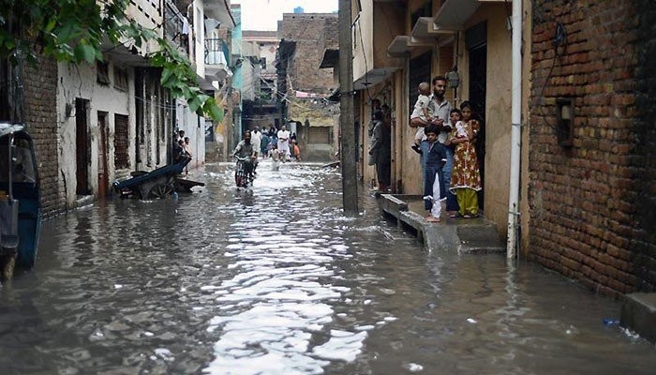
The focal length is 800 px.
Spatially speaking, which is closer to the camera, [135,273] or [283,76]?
[135,273]

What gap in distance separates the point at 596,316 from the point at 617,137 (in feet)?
5.05

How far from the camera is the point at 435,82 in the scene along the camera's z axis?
1152cm

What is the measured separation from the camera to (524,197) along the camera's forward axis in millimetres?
8906

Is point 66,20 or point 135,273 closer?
point 66,20

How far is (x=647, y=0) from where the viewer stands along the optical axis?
6.31m

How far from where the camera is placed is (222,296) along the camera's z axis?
7.20 metres

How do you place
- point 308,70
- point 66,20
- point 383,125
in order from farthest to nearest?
point 308,70 > point 383,125 > point 66,20

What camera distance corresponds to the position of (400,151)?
17.8 m

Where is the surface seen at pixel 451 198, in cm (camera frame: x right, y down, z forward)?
(166, 14, 1076)

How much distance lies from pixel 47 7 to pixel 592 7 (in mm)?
5129

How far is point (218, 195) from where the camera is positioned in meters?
19.2

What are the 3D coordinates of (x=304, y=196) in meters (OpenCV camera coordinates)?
(-0.56, 0.21, 18.67)

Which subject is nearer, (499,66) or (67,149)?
(499,66)

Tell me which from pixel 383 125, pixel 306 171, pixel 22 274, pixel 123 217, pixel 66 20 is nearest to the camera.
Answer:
pixel 66 20

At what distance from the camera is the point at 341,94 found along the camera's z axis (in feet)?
46.3

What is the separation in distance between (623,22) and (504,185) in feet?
11.5

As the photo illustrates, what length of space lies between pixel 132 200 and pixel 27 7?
10.3 m

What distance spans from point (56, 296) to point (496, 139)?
5.76m

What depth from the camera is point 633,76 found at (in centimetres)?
648

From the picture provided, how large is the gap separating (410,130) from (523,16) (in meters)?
7.76

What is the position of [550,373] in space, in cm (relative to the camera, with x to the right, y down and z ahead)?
(136, 113, 488)

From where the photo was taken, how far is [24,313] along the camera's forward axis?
6.57 metres
